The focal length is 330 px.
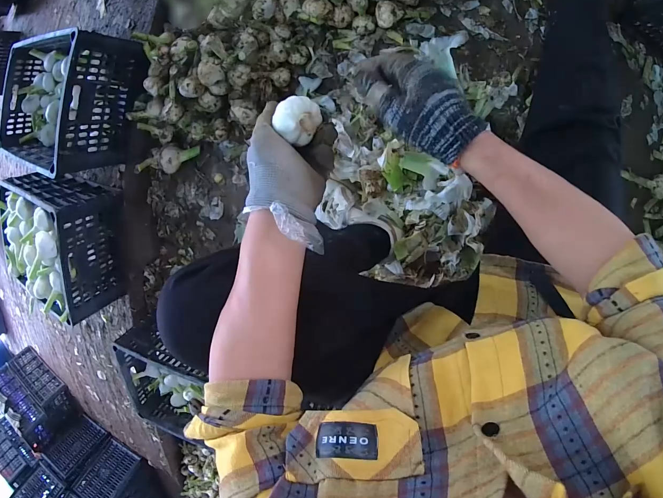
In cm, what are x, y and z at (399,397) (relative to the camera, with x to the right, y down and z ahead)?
(5.2, 11.8, 23.7)

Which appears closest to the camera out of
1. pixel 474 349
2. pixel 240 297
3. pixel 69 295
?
pixel 474 349

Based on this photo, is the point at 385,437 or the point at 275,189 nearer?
the point at 385,437

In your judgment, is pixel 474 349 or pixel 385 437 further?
pixel 474 349

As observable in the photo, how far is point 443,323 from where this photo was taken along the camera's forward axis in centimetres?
32.8

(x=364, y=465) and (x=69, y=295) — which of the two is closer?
(x=364, y=465)

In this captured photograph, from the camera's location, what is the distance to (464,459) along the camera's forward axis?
173mm

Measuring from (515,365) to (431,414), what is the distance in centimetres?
7.3

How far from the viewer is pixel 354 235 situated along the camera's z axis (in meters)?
0.492

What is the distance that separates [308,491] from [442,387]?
13.2 centimetres

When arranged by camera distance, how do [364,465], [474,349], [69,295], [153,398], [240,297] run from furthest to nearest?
[153,398]
[69,295]
[240,297]
[474,349]
[364,465]

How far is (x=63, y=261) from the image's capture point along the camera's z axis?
0.550m

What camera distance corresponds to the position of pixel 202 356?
31.5 cm

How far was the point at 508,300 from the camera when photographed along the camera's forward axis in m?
0.315

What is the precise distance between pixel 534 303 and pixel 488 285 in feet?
0.196

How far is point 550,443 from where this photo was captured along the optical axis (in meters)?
0.145

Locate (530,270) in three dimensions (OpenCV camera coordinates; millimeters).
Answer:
(235, 29, 338)

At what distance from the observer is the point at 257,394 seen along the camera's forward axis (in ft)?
0.845

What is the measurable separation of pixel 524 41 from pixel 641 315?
61.5 cm

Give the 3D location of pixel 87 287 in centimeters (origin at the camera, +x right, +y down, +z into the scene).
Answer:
(-62.1, 10.4, 65.5)

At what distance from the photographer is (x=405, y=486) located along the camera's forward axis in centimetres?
17.6

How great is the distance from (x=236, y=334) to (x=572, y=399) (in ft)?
0.865

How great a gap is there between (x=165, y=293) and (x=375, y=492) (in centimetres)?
26.5
